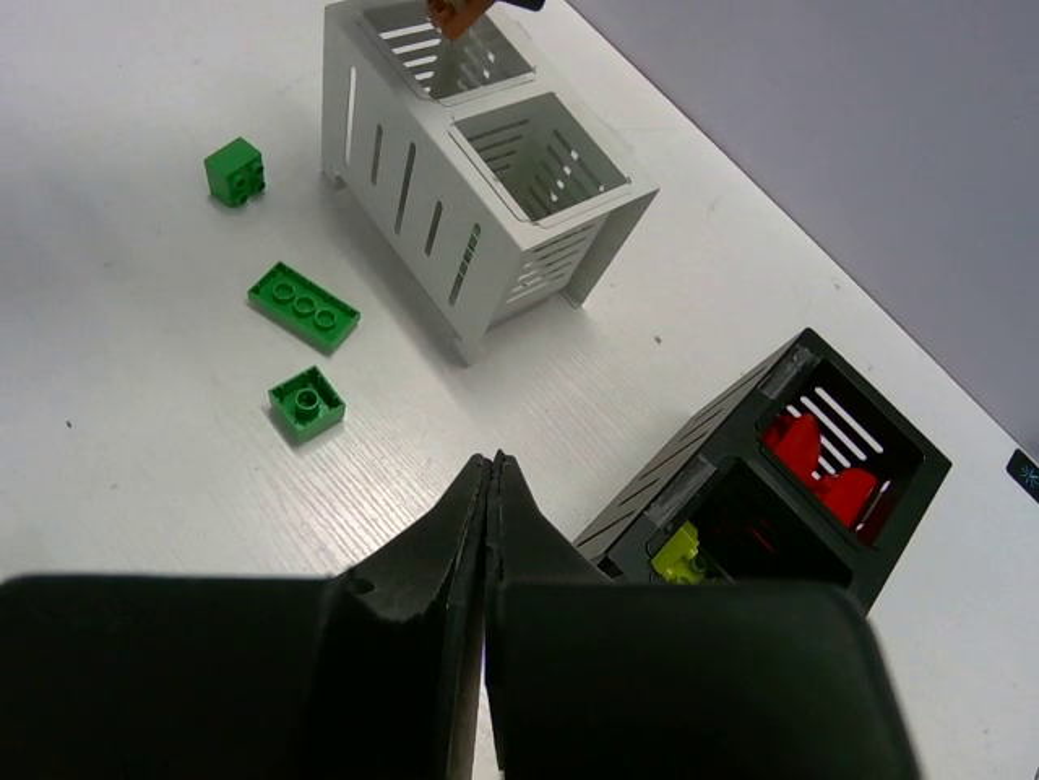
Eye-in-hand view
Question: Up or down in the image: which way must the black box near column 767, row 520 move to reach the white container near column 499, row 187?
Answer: Up

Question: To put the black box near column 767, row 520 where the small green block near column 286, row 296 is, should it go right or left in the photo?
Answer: Left

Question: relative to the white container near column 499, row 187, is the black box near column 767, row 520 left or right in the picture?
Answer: Right

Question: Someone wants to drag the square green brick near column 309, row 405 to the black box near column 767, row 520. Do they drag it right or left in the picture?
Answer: Right

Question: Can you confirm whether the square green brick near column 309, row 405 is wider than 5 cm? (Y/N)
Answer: N

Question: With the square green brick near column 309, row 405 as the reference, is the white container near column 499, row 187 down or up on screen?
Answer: Up

